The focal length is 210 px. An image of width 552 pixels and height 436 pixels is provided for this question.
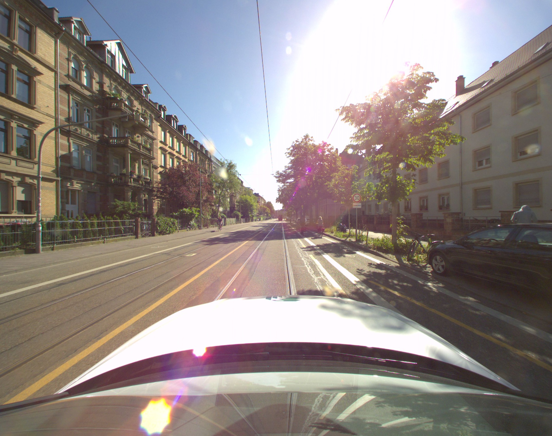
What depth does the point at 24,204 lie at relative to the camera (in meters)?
15.3

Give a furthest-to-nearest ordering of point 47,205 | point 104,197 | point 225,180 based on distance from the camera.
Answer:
point 225,180
point 104,197
point 47,205

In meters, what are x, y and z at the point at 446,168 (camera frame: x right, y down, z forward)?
(15.48, -4.43, 19.20)

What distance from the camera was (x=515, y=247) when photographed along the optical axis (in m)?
4.05

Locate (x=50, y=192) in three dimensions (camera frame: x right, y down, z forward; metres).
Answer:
(-16.63, -1.76, 14.95)

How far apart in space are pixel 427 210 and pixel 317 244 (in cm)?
1635

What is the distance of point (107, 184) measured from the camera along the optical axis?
64.8 ft

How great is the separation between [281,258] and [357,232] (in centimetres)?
1273

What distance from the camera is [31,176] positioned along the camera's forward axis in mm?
13823

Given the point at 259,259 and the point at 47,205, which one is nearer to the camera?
the point at 259,259

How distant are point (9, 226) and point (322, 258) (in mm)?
12950

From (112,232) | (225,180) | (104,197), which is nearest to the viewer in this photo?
(112,232)

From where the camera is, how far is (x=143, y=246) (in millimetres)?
12027

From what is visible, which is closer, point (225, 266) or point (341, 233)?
point (225, 266)

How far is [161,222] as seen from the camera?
719 inches

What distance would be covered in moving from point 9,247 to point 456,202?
28.3 m

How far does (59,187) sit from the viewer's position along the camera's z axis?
15712 millimetres

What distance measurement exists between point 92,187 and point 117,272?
58.4ft

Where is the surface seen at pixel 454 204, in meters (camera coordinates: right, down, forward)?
(15.30, -1.07, 18.11)

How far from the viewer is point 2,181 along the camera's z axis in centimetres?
1250

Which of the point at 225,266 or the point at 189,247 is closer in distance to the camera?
the point at 225,266

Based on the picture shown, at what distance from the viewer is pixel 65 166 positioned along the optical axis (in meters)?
16.2

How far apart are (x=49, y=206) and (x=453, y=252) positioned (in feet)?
75.8
